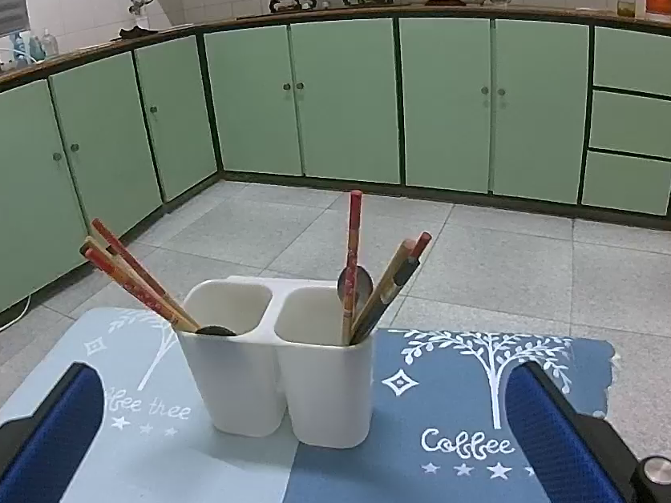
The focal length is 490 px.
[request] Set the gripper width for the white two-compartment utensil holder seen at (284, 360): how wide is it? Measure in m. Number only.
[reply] 0.141
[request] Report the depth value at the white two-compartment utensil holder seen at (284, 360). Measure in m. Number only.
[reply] 0.344
